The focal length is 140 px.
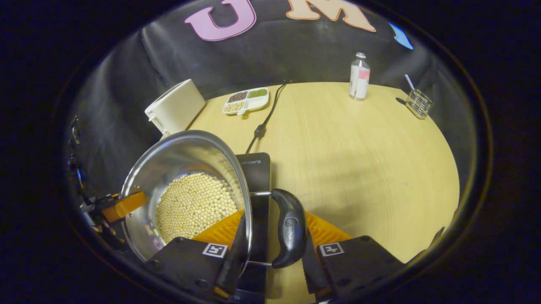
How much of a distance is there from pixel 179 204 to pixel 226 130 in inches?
9.94

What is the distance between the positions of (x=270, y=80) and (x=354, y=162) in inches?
18.69

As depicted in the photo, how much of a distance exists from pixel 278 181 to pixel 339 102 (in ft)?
1.079

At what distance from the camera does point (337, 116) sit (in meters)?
0.322

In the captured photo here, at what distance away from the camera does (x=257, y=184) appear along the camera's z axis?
0.186 meters

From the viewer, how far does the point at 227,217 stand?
11.5 cm

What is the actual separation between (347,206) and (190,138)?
0.899 ft

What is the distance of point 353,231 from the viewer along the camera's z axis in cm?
15.1

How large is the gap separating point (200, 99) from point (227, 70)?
0.174 metres

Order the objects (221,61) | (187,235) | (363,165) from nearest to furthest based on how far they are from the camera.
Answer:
(187,235), (363,165), (221,61)

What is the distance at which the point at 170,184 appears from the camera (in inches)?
7.99

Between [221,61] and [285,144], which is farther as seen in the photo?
[221,61]

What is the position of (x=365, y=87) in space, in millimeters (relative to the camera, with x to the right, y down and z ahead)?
(294, -230, 300)

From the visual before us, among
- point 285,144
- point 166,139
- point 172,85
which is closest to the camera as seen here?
point 166,139

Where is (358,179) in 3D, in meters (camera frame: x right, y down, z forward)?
(0.160, 0.056, 0.207)

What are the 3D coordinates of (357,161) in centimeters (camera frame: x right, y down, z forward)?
(17.2, 2.1, 23.0)

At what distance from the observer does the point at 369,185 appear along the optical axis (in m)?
0.193

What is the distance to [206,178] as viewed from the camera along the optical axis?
20.0 centimetres

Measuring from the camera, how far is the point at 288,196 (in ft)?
0.374

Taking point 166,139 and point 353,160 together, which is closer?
point 166,139

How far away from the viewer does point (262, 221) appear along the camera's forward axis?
0.148 metres

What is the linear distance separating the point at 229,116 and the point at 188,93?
191mm

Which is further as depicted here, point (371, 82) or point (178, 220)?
point (371, 82)
